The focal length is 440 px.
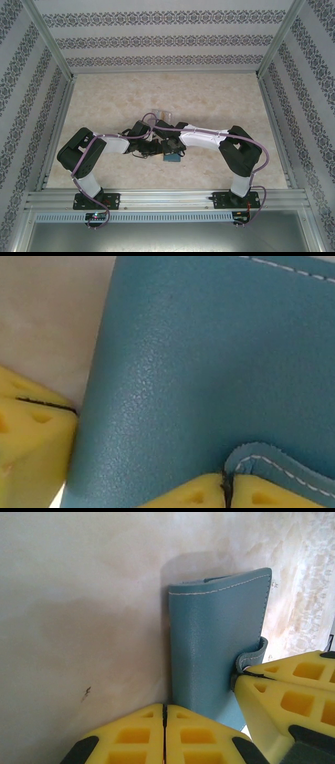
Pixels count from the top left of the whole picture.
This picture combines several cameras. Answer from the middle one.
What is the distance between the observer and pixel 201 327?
88 mm

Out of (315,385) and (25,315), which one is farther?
(25,315)

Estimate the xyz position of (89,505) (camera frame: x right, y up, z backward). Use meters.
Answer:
(-0.017, -0.028, -0.107)

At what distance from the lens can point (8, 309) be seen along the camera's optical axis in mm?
108

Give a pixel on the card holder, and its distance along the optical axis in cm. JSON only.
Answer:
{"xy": [271, 362], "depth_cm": 8.8}

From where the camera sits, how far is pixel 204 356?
0.295 ft

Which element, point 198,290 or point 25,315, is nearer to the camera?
point 198,290

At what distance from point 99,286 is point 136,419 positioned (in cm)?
3.2

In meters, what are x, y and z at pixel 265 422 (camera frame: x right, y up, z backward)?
(0.021, -0.009, -0.092)

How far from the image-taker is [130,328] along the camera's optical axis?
0.091 metres

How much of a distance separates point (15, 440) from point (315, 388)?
5.9 cm

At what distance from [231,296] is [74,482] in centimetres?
5.7

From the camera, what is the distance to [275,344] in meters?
0.086

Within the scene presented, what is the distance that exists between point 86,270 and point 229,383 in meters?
0.042

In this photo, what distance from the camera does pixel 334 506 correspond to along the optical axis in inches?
3.62

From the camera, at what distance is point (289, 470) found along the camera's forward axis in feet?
0.301

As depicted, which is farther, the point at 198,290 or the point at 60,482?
the point at 60,482

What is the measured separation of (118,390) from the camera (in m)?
0.096
